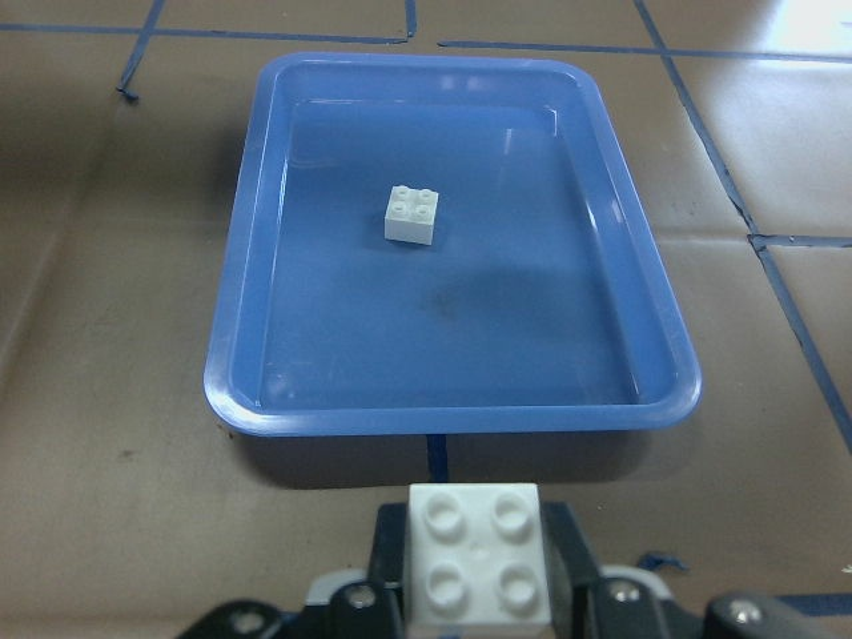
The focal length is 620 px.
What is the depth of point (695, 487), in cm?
32.9
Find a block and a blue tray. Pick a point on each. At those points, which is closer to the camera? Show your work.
Block: pixel (474, 545), depth ≈ 14.2 cm
Blue tray: pixel (534, 320), depth ≈ 38.7 cm
Comparison: 14.2 < 38.7
Answer: block
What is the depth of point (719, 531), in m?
0.316
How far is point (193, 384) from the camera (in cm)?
34.7
